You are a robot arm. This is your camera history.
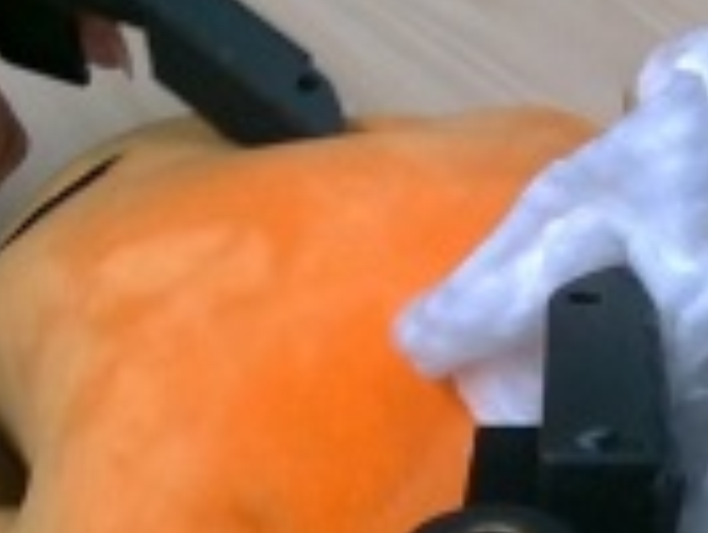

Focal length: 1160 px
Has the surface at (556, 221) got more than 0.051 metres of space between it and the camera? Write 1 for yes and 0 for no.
1
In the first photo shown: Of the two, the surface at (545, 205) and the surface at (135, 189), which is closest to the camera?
surface at (545, 205)
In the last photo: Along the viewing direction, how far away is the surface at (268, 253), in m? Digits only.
0.126
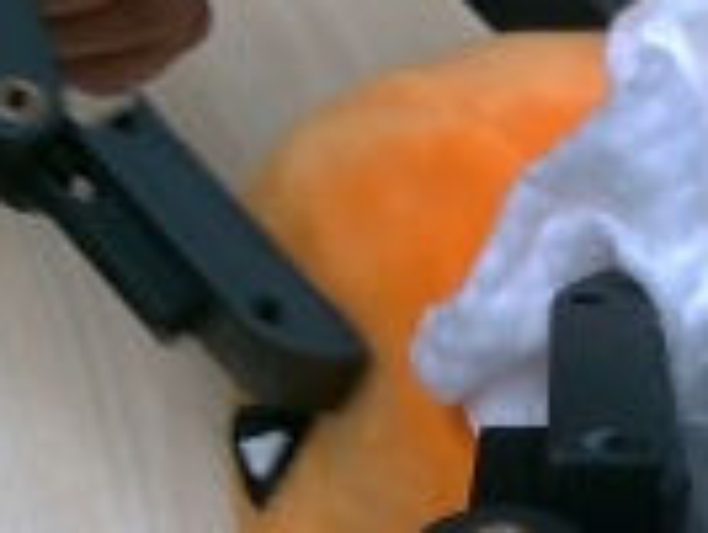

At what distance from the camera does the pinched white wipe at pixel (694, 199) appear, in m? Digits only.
0.102
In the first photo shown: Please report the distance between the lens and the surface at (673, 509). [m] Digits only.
0.077
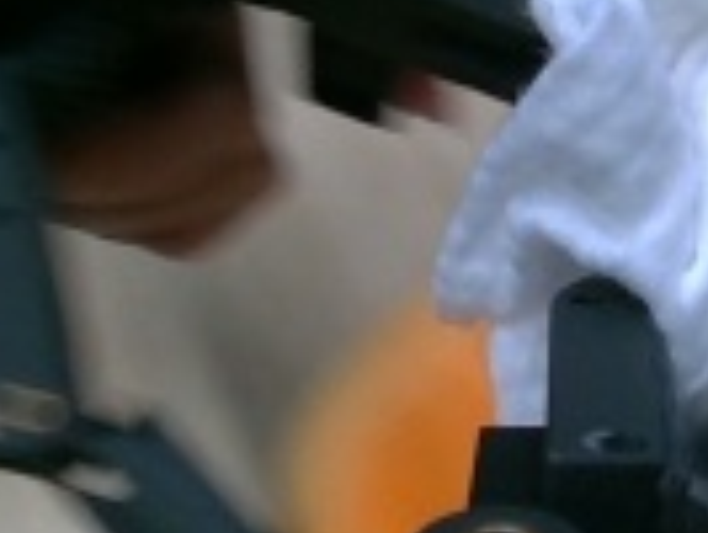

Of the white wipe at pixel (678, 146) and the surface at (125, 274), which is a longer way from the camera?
surface at (125, 274)
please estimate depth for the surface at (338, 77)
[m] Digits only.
0.180
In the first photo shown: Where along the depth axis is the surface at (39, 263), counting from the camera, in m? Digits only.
0.151
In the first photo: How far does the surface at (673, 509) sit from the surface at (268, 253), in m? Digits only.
0.060
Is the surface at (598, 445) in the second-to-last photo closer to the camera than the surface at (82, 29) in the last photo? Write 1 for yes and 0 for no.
1
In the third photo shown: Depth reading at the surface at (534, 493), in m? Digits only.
0.083
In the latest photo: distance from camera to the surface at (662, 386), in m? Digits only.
0.080
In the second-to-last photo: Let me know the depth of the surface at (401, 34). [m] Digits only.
0.334
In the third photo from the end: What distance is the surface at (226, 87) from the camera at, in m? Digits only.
0.174
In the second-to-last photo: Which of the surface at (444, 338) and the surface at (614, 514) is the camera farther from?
surface at (444, 338)
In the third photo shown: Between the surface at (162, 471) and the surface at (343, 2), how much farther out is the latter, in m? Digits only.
0.027
